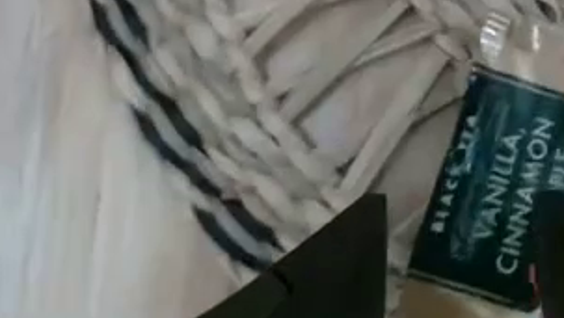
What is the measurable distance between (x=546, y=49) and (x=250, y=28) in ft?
0.205

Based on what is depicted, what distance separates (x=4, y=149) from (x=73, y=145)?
0.051 ft

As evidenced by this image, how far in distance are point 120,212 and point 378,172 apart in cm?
5.7

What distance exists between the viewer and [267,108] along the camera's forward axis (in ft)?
0.423

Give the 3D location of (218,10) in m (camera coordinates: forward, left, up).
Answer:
(0.133, 0.013, 0.032)

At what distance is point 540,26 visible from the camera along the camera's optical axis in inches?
4.52

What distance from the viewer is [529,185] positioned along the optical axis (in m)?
0.112

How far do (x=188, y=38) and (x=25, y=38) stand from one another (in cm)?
3.8

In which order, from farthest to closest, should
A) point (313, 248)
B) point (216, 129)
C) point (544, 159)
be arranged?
point (216, 129) → point (544, 159) → point (313, 248)

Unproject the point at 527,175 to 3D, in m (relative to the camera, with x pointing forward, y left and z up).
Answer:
(0.112, -0.048, -0.004)

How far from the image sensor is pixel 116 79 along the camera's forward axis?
0.459 feet

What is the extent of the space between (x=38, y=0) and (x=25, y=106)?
0.078 feet

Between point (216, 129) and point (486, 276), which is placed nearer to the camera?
point (486, 276)

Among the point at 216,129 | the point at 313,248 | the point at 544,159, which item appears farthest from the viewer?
the point at 216,129

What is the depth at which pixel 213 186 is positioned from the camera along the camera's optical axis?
134mm

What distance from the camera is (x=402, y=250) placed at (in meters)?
0.120

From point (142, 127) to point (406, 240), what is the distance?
6.2 cm

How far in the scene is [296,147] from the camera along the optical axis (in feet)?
0.416

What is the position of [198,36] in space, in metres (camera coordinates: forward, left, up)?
(0.134, 0.017, 0.027)

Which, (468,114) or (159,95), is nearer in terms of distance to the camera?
(468,114)

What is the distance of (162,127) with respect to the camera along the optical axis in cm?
13.7

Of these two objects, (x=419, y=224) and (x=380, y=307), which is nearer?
(x=380, y=307)

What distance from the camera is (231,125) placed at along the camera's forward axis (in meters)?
0.132
